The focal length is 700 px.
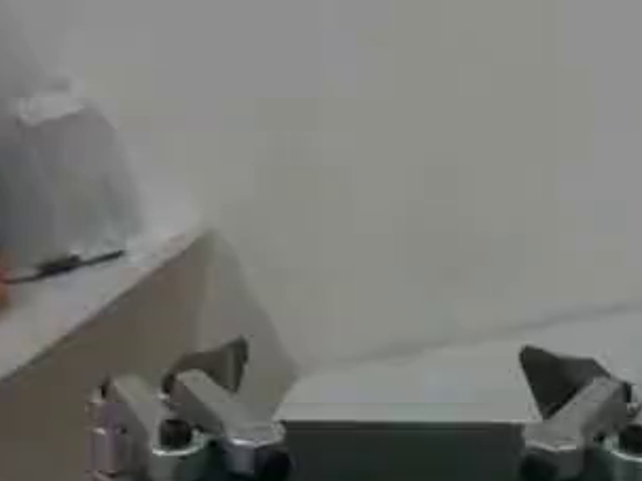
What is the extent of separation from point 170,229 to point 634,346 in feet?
1.703

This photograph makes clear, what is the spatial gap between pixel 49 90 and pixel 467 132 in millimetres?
480

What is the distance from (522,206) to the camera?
0.724 metres

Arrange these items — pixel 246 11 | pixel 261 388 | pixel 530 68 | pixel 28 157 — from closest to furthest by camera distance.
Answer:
pixel 530 68 < pixel 246 11 < pixel 28 157 < pixel 261 388

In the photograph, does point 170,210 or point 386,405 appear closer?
point 386,405

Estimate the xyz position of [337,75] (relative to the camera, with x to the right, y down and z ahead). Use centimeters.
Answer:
(1.9, -17.8, 74.1)

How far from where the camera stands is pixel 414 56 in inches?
27.93

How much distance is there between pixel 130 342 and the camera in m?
0.931

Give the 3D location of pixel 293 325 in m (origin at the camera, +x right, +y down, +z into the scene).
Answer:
(-0.032, 0.100, 0.852)

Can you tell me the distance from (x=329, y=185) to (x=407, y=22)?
0.651ft

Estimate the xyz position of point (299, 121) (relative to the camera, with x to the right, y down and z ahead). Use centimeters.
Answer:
(-2.3, -13.3, 77.1)

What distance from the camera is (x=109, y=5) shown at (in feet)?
2.626

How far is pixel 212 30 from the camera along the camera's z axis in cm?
77.0

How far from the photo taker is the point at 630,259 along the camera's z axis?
2.315 ft

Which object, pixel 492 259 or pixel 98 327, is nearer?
pixel 492 259

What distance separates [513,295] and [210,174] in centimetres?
37.2

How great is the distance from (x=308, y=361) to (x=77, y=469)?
40.5 cm

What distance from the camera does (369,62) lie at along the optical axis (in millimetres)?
726

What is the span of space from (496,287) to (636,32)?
0.972ft

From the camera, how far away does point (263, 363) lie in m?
0.880

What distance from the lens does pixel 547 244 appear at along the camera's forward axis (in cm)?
72.8

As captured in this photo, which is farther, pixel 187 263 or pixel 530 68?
pixel 187 263

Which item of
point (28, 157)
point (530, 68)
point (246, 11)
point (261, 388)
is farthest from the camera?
point (261, 388)
